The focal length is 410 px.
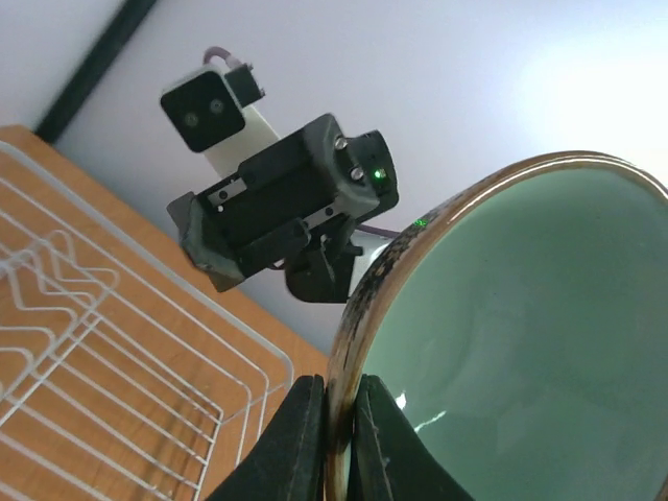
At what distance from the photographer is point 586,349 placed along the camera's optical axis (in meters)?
0.139

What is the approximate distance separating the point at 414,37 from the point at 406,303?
709mm

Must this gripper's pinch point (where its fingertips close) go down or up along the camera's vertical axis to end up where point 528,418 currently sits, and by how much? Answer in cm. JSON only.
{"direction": "down", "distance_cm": 2.4}

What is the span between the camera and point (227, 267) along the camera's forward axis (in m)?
0.239

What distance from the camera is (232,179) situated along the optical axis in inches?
10.94

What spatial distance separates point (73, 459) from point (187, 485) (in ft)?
0.381

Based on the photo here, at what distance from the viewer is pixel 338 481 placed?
0.078m

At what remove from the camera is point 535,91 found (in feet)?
2.435

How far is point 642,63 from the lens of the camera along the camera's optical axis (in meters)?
0.729

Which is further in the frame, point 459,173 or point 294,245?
point 459,173

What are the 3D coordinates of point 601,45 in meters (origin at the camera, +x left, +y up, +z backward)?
(-0.482, 0.367, -0.718)

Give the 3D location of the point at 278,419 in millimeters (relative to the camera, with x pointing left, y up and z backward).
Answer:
(9, -29, -70)

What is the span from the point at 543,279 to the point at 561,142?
0.770 m

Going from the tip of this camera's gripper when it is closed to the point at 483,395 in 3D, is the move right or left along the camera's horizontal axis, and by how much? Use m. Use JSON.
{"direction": "right", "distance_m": 0.052}

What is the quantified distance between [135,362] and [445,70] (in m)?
0.676

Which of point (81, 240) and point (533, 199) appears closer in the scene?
point (533, 199)

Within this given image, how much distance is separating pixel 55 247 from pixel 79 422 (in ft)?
0.820

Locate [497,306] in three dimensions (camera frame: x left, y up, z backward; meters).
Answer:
(-0.057, -0.019, -0.138)

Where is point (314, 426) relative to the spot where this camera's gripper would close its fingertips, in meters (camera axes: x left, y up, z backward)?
(0.004, 0.005, 0.025)

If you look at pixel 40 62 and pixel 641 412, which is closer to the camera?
pixel 641 412

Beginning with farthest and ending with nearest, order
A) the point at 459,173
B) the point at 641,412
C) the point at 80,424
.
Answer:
the point at 459,173
the point at 80,424
the point at 641,412

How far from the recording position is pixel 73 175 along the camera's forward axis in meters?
0.665

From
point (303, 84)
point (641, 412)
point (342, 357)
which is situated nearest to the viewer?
point (342, 357)

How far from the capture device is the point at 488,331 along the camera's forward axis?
14.0cm

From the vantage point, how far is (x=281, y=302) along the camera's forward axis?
0.853 metres

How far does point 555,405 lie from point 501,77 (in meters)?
0.731

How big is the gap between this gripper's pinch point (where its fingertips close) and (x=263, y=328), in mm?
691
